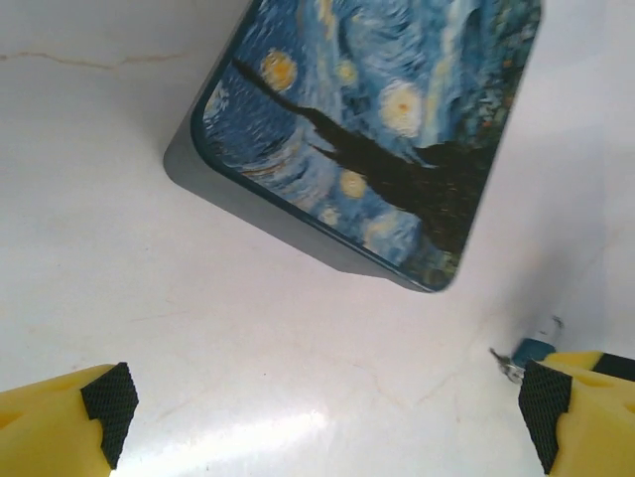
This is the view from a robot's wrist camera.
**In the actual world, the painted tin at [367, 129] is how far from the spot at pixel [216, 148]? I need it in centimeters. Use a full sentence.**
The distance of the painted tin at [367, 129] from the spot at pixel [216, 148] is about 6.0 cm.

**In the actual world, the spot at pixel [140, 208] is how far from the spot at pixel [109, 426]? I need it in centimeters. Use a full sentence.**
The distance of the spot at pixel [140, 208] from the spot at pixel [109, 426] is about 11.3 cm.

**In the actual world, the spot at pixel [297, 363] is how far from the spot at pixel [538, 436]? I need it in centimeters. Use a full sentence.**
The distance of the spot at pixel [297, 363] from the spot at pixel [538, 436] is about 14.8 cm.

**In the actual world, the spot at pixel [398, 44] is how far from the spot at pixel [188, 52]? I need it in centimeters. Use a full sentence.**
The distance of the spot at pixel [398, 44] from the spot at pixel [188, 52] is about 10.1 cm.

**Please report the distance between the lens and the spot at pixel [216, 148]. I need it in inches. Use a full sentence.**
The distance between the lens and the spot at pixel [216, 148] is 4.8 in.

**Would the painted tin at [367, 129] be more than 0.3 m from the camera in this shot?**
No

